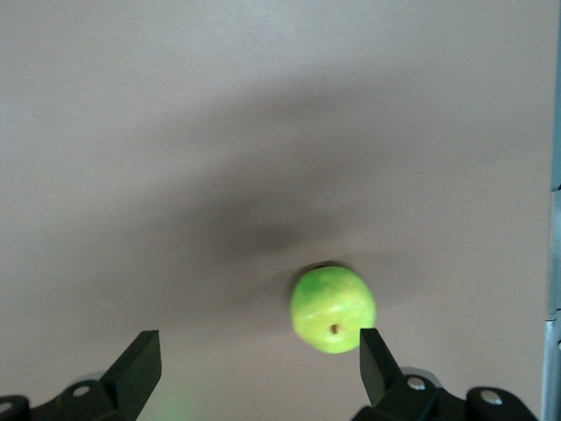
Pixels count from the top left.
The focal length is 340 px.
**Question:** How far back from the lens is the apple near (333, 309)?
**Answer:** 0.311 meters from the camera.

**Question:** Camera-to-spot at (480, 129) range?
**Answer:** I'd estimate 0.304 meters.

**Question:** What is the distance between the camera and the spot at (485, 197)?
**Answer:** Maybe 0.332 meters.

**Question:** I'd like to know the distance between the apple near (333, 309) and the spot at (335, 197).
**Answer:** It's about 0.105 meters.

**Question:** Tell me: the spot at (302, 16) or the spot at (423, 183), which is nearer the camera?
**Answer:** I'd say the spot at (302, 16).

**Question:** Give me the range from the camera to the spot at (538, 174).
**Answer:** It's roughly 0.322 meters from the lens.

